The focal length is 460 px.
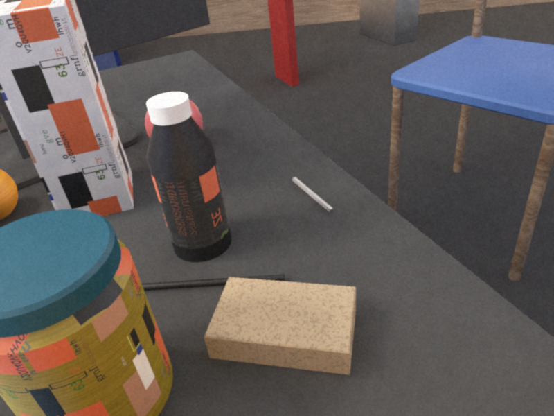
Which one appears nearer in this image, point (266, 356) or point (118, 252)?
point (118, 252)

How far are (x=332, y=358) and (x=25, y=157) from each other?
0.47 metres

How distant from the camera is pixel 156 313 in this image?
0.34 metres

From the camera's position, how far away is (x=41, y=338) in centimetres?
19.9

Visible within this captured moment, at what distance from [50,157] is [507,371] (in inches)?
15.49

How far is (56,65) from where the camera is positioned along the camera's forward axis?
0.37 meters

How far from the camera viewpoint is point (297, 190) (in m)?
0.46

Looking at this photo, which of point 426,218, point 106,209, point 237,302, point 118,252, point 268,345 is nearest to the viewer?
point 118,252

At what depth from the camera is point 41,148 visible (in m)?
0.40

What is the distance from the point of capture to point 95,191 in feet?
1.44

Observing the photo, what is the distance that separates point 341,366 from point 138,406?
119mm

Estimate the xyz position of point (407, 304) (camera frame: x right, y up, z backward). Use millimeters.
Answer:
(92, -68, -324)

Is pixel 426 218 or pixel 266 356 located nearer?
pixel 266 356

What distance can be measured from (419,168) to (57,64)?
146.0 centimetres

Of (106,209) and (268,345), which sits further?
(106,209)

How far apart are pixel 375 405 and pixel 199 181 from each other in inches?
7.61

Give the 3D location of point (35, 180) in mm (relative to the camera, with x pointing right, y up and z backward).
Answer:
(-276, 31, -523)

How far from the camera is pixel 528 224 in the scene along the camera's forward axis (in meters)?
1.07

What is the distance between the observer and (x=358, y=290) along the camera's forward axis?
0.34 meters

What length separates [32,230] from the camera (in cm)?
23.7

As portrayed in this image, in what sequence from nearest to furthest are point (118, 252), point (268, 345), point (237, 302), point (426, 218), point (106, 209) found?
1. point (118, 252)
2. point (268, 345)
3. point (237, 302)
4. point (106, 209)
5. point (426, 218)

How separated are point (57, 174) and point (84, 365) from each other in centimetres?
25.6

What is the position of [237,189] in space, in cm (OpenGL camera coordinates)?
(-4.0, 1.9, -47.1)
